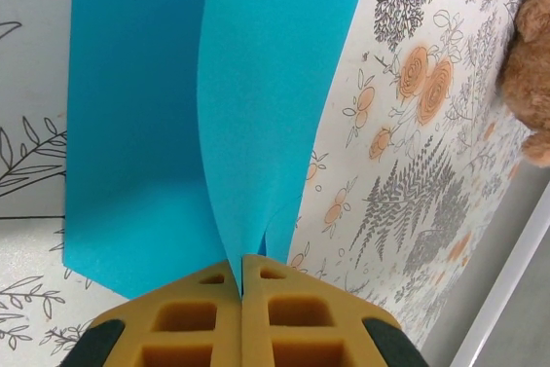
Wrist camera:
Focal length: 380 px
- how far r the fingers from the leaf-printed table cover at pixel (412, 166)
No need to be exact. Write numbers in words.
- Nineteen centimetres
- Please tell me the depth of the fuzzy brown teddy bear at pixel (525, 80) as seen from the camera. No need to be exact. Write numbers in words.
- Twenty-seven centimetres
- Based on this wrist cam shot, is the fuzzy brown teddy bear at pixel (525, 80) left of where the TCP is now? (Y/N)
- N
